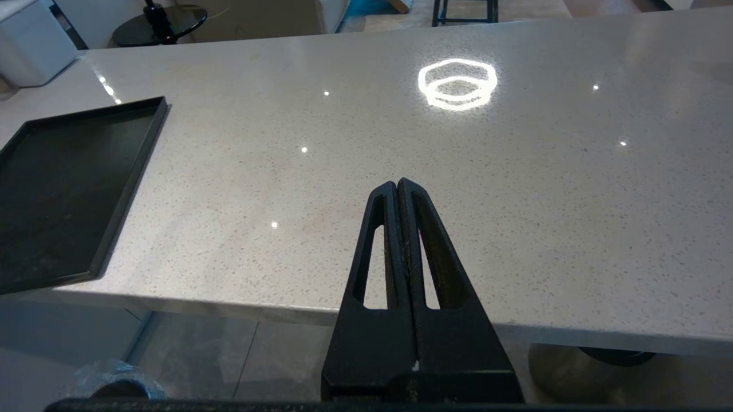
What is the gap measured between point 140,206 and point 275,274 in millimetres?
228

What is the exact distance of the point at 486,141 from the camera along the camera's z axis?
1.552ft

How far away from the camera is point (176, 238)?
0.422m

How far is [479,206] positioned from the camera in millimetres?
404

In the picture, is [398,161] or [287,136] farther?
[287,136]

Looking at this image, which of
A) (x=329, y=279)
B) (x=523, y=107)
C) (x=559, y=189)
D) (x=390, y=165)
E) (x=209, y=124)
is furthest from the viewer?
(x=209, y=124)

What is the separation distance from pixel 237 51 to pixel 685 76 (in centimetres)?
76.4

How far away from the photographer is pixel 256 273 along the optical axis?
0.379m

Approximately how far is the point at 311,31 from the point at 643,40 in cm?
188.5

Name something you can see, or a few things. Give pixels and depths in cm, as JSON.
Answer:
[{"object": "black tray", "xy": [57, 195], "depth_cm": 49.2}, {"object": "trash bin", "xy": [114, 377], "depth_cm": 85.6}]

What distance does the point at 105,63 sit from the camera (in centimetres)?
77.2

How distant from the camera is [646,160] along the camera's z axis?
422mm

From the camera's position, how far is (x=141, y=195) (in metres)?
0.480

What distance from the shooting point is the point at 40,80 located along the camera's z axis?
723 mm

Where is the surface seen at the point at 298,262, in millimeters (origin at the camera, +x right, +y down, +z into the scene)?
(-74, 55, 381)

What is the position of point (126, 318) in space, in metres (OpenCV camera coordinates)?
(-0.743, 0.332, 1.105)

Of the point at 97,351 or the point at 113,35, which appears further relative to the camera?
the point at 113,35

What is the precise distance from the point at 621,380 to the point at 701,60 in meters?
0.712
